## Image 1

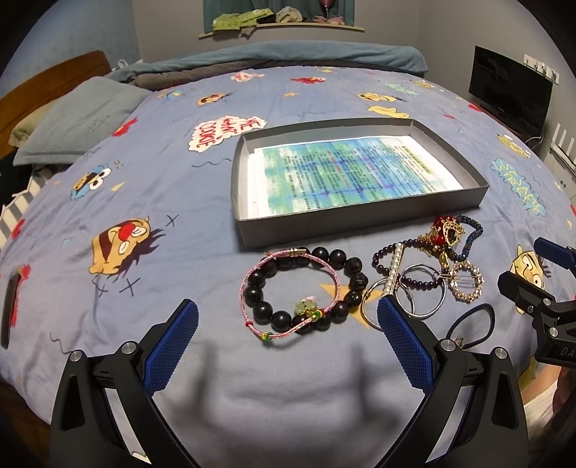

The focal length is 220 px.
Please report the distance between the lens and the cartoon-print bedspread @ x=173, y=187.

27.7 cm

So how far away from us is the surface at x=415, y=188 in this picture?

23.5 cm

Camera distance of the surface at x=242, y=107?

46.7 cm

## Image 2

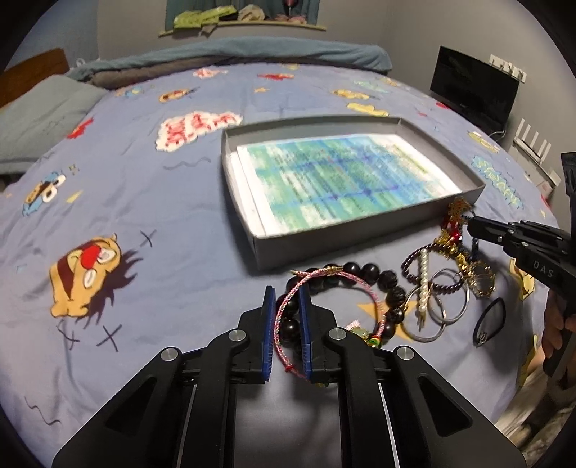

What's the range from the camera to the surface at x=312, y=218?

19.2 cm

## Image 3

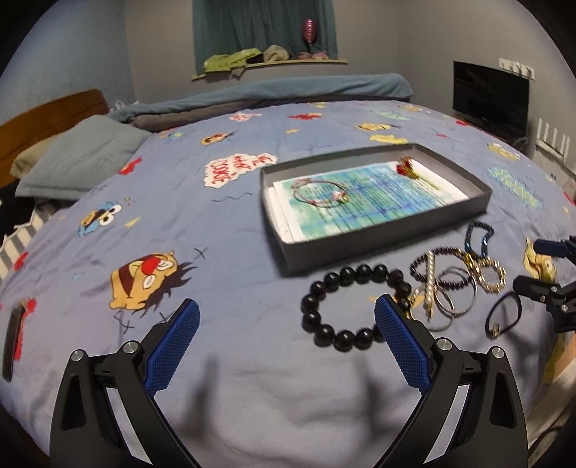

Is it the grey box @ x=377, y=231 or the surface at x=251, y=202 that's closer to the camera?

the grey box @ x=377, y=231

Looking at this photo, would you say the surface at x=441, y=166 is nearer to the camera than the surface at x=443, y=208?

no

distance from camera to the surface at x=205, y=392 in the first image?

12.3 cm

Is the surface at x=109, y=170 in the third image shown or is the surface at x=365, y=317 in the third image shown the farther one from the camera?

the surface at x=109, y=170 in the third image shown

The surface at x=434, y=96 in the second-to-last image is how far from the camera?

121.2 cm

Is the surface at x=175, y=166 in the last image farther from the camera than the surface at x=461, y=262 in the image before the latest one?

yes

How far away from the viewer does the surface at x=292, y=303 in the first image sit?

16.5 cm

